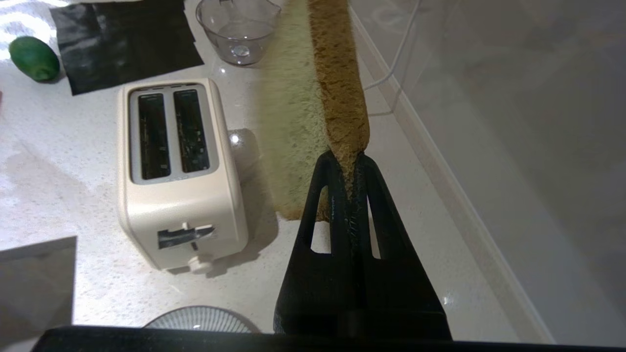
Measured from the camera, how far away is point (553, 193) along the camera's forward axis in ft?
1.314

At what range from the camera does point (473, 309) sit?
1.590 feet

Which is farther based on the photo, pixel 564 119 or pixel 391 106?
pixel 391 106

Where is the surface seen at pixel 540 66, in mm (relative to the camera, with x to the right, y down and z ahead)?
(289, -140, 392)

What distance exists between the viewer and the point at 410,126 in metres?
0.651

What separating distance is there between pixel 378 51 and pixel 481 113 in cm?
33.9

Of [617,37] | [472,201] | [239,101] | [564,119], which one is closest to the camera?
[617,37]

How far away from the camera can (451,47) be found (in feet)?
1.727

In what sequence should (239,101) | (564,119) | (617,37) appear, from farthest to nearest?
(239,101) > (564,119) > (617,37)

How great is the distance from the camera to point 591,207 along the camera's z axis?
36.0 centimetres

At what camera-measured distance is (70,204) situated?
482 mm

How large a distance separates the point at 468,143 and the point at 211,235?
0.428 meters

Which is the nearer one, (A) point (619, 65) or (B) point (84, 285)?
(A) point (619, 65)

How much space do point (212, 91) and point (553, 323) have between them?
1.876ft

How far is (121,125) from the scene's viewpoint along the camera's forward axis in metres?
0.374

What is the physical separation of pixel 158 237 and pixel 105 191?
0.239 m

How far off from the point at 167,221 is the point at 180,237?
23 millimetres

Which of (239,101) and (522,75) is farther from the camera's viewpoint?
(239,101)

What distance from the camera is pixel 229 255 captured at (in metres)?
0.479

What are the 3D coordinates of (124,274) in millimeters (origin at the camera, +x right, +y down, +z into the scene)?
(-266, 139, 443)

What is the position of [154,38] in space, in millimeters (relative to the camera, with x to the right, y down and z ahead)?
(-357, -312, 706)

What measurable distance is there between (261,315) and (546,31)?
52.2cm

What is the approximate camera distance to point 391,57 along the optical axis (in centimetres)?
70.3
